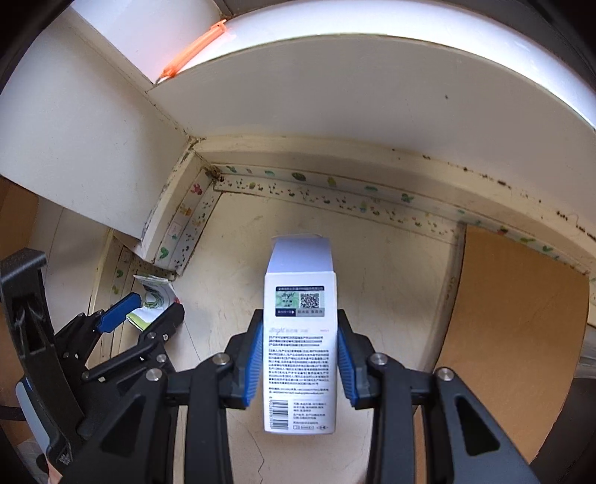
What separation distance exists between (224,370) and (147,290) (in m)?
0.168

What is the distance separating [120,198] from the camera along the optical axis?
133 mm

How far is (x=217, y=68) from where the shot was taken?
0.088 m

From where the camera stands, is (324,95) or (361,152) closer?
(324,95)

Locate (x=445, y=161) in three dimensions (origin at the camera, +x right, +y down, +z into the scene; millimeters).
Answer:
(81, -53, 100)

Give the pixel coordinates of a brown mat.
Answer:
[514, 317]

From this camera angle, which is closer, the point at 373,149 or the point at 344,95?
the point at 344,95

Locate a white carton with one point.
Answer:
[300, 335]

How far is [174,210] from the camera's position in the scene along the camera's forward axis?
17.3 centimetres

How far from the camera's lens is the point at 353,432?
0.114 meters

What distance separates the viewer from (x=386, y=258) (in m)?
0.138

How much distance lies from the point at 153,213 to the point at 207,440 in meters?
0.179

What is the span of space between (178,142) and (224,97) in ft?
0.253

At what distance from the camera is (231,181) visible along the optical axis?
0.193m

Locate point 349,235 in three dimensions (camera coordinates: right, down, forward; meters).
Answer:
(0.034, -0.014, 0.149)

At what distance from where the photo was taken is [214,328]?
0.539 ft

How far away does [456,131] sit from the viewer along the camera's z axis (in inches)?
3.08

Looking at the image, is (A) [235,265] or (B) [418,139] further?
(A) [235,265]

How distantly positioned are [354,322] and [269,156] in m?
0.123
